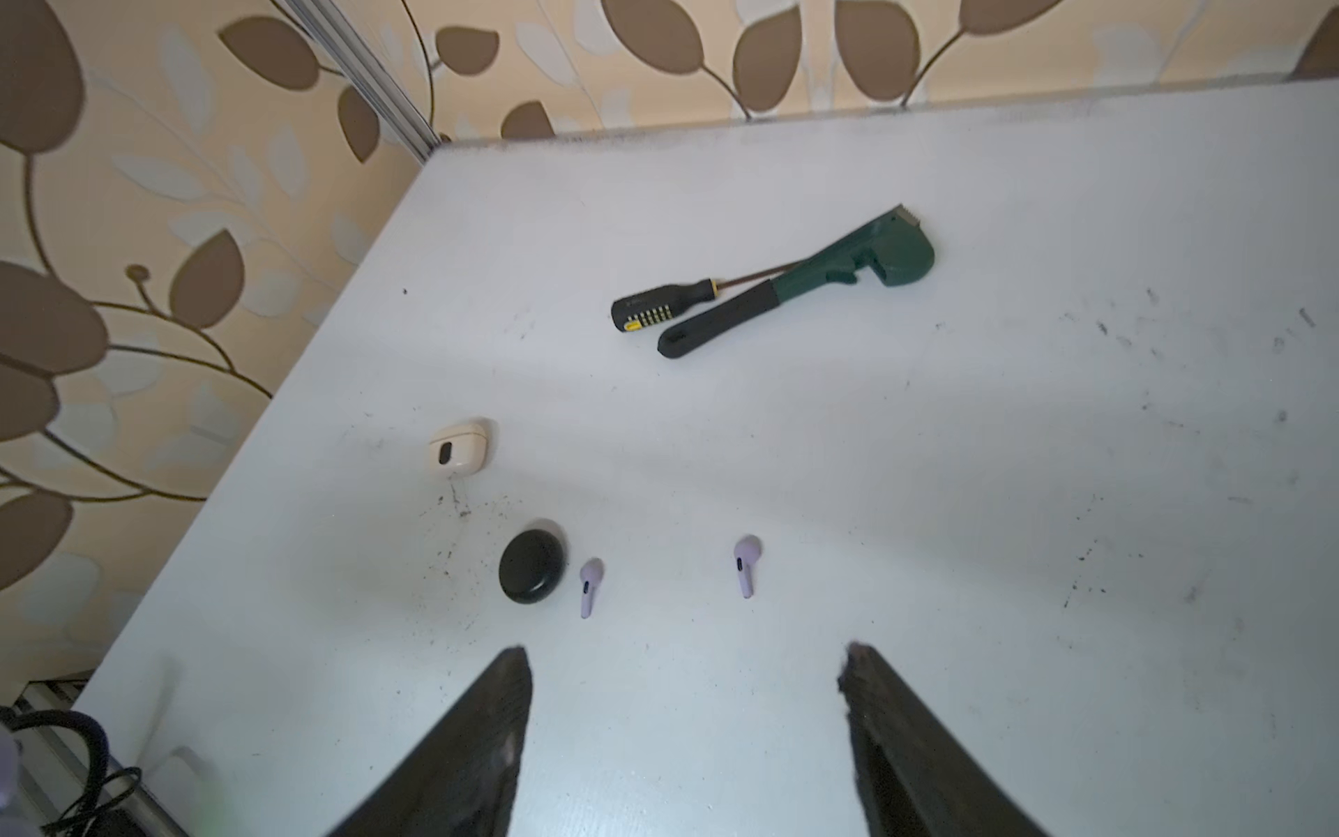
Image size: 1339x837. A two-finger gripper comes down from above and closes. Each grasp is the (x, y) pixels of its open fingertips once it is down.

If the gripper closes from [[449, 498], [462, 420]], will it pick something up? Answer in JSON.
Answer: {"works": true}

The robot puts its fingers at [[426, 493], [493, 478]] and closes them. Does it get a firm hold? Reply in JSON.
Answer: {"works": false, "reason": "slips"}

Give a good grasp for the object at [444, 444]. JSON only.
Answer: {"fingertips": [[462, 494], [477, 416]]}

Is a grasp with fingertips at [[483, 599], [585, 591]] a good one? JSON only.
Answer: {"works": false, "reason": "slips"}

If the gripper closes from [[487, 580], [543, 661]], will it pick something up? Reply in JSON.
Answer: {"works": false, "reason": "slips"}

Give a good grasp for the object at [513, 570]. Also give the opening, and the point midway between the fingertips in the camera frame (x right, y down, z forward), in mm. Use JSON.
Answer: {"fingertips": [[518, 619], [554, 519]], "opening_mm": 70, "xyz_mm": [-112, 114, 352]}

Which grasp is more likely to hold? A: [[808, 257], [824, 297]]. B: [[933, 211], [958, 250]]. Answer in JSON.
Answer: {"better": "A", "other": "misses"}

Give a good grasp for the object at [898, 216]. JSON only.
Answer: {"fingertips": [[782, 266], [844, 299]]}

